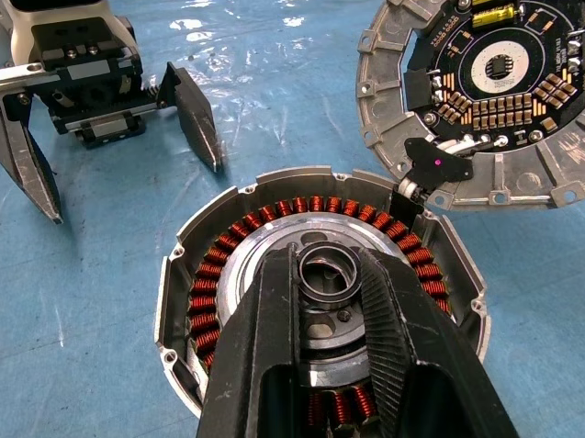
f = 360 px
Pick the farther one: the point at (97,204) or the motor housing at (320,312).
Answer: point at (97,204)
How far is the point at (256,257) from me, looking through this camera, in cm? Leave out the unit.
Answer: 10.9
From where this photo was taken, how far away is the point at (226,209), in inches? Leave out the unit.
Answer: 4.8
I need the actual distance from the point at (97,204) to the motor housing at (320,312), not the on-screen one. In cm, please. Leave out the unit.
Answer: 14.3
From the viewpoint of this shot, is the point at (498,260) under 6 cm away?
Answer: No
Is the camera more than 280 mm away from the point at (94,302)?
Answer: No
